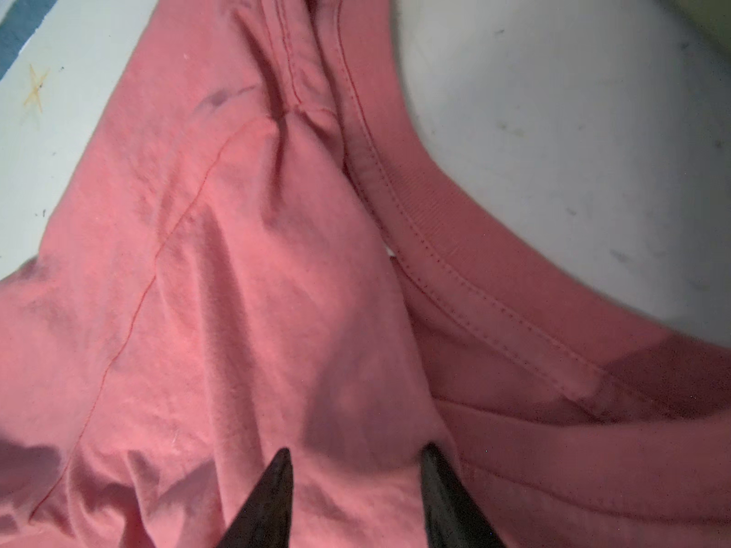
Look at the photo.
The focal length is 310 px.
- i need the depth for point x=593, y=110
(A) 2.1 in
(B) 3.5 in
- (B) 3.5 in
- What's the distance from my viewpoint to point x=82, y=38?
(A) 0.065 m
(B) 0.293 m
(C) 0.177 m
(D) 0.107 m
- (C) 0.177 m
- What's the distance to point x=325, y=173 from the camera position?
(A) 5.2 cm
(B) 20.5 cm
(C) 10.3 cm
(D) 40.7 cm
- (C) 10.3 cm
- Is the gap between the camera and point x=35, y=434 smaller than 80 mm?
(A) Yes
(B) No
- (B) No
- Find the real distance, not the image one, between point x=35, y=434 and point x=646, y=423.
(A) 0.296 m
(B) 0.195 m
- (A) 0.296 m
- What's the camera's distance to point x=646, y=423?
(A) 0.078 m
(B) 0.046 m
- (A) 0.078 m
